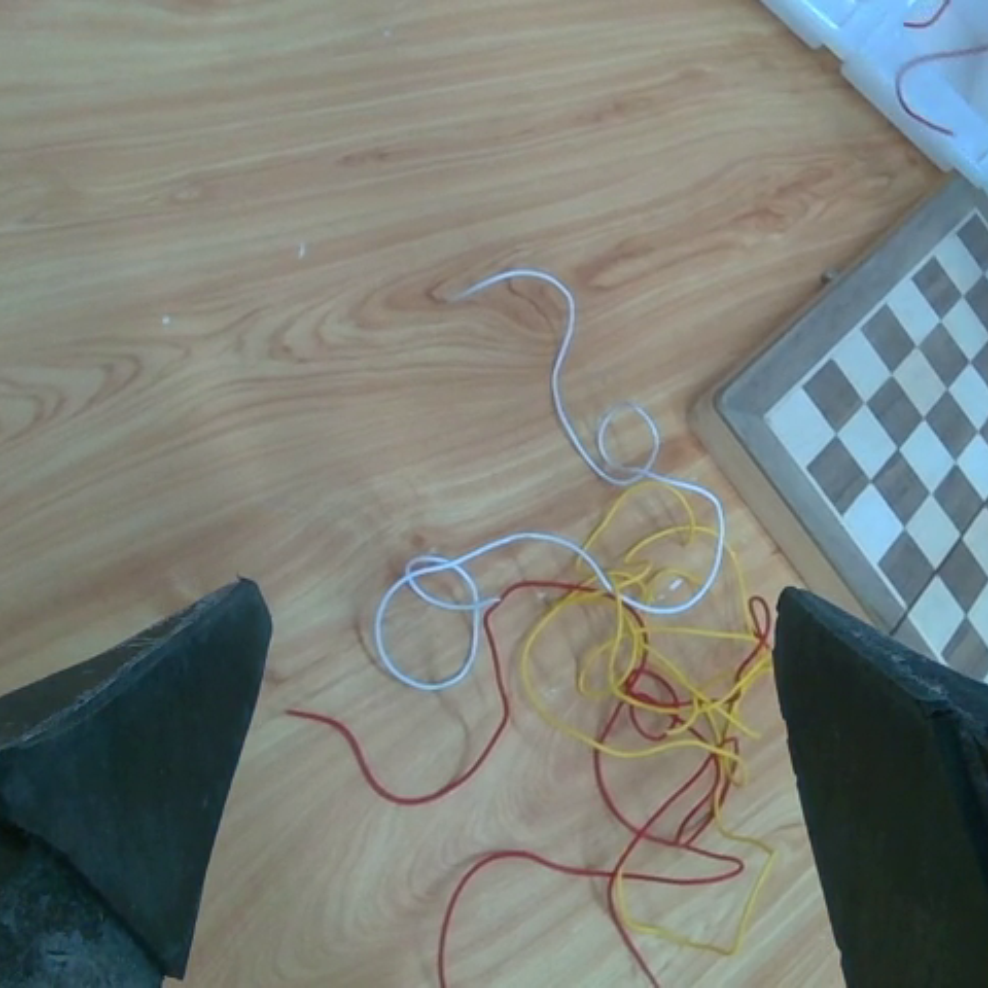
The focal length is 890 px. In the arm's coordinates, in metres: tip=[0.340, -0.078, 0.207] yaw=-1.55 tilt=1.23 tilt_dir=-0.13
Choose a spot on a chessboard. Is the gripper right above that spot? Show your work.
Chessboard: at (923, 431)
Spot straight below the gripper: (296, 699)
Gap right in the picture ≈ 0.313 m
Gap up in the picture ≈ 0.154 m
Picture right, in the arm's axes = (cos(yaw), sin(yaw)) = (cos(-1.55), sin(-1.55)) = (0.021, -1.000)
Picture up, in the arm's axes = (-sin(yaw), cos(yaw)) = (1.000, 0.021)
Move = gap right · picture right + gap up · picture up = 0.313 · (0.021, -1.000) + 0.154 · (1.000, 0.021) = (0.161, -0.310) m
New position = tip + move = (0.340, -0.078) + (0.161, -0.310) = (0.501, -0.388) m
Length of the move = √(0.161² + (-0.310)²) = 0.349 m
Lined up (within 0.02 m)? 0.349 ≥ 0.02, so no
